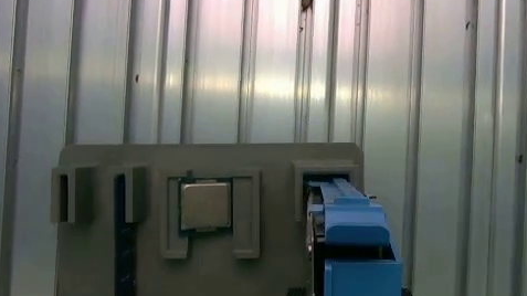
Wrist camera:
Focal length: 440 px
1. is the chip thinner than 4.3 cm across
Yes.
